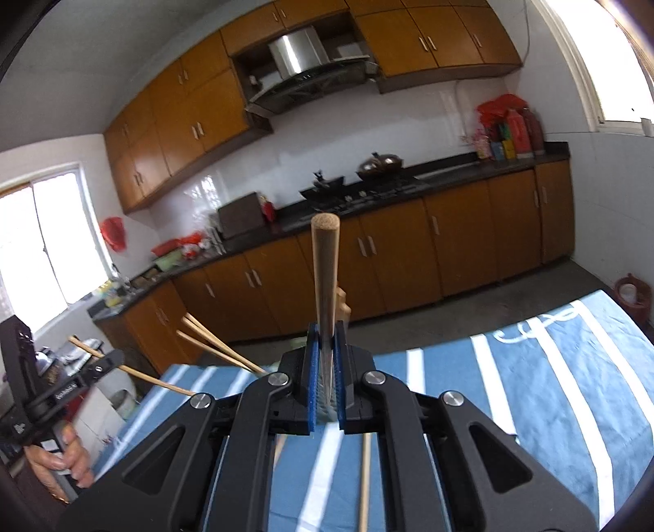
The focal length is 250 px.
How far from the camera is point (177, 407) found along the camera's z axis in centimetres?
46.4

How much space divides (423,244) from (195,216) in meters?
1.97

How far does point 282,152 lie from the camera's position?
5.844ft

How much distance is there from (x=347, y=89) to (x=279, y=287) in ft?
4.93

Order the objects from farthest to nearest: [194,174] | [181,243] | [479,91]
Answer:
[181,243] > [194,174] > [479,91]

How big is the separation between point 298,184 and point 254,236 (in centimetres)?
53.3

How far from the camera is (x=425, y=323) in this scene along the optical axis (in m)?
1.39

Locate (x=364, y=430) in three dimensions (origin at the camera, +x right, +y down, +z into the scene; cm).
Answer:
(1.2, 5.0, 6.5)

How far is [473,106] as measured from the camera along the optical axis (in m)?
1.39

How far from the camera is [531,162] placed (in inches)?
40.68

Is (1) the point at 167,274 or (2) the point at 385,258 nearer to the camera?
(2) the point at 385,258

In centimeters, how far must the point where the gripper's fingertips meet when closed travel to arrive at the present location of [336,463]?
28.3

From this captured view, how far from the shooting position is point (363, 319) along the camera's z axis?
5.408 feet

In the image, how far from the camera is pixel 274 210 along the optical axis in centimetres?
194.4

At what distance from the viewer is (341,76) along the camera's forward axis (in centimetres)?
126.8

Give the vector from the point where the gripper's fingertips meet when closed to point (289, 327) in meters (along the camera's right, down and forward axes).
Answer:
(-0.260, 0.385, 1.564)

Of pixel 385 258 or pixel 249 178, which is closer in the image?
pixel 385 258

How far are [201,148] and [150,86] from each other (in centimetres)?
91.8

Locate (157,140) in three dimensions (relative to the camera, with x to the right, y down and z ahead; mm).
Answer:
(-1359, -999, 1501)

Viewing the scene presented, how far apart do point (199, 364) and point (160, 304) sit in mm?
555

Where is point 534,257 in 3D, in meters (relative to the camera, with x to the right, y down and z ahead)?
(1.343, -0.056, 1.220)

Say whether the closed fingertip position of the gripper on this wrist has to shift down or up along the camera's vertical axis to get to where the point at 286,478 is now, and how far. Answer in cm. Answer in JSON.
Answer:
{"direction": "down", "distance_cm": 27.1}

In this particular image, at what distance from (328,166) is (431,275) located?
1.06 meters

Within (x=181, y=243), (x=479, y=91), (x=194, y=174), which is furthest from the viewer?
(x=181, y=243)

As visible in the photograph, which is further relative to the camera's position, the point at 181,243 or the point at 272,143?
the point at 181,243

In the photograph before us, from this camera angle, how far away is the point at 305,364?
8.7cm

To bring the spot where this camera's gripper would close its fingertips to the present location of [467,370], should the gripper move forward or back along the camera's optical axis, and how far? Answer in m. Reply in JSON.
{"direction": "forward", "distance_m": 0.216}
